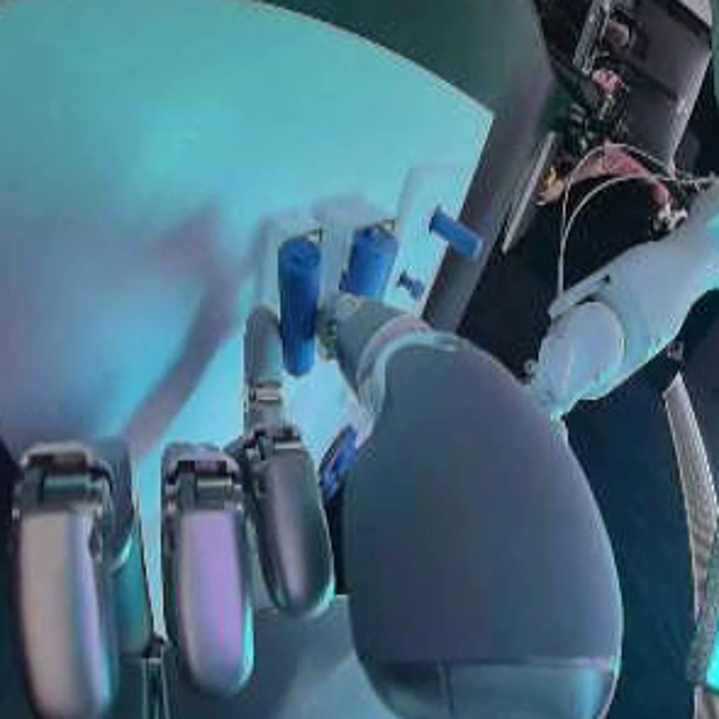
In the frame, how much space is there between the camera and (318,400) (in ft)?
0.844

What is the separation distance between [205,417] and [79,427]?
0.214ft

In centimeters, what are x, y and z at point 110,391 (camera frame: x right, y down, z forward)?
(-8.6, 0.7, 9.2)

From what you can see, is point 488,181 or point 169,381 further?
point 488,181

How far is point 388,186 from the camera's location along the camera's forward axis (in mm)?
188

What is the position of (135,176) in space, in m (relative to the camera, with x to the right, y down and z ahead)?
(-0.060, -0.042, 0.072)

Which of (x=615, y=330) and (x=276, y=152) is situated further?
(x=615, y=330)

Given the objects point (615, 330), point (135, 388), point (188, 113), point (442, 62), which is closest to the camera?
point (188, 113)

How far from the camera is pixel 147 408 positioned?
0.363ft

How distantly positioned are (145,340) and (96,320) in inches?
0.81

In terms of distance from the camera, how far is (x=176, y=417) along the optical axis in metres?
0.128

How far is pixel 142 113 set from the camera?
0.065m

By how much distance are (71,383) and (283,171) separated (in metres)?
0.097

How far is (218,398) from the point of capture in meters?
0.147

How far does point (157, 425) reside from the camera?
119mm

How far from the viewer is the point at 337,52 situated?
10.9 cm

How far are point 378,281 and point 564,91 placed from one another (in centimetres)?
61.7

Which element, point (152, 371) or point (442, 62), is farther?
point (442, 62)

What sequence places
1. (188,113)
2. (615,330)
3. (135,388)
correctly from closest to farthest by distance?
1. (188,113)
2. (135,388)
3. (615,330)

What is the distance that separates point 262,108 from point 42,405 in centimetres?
10.5

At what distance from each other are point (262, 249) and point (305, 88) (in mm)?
54

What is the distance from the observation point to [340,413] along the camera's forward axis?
0.320m

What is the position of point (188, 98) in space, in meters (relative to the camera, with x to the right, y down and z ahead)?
(-0.046, -0.061, 0.074)
